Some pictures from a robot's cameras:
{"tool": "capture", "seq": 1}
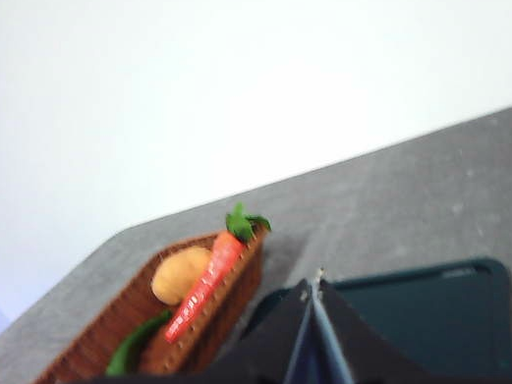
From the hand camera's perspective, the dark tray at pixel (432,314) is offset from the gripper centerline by 15.6 centimeters down.
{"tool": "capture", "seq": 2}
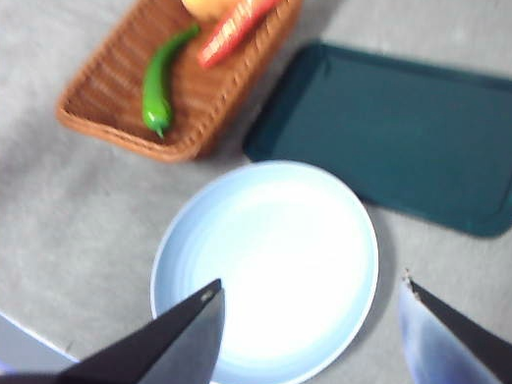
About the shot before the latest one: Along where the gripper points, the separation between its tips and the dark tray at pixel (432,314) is 22.1 centimeters.
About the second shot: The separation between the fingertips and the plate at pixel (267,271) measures 27.1 centimeters.
